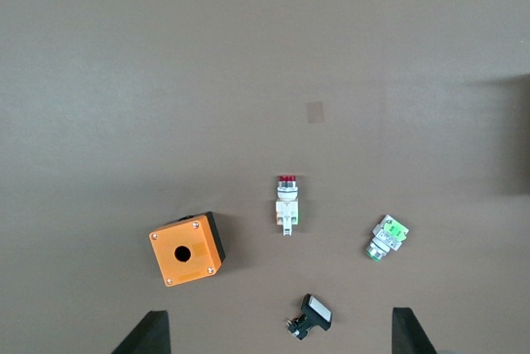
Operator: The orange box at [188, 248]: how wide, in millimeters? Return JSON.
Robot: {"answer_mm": 86}
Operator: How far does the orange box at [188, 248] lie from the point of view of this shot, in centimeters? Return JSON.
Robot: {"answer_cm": 49.8}
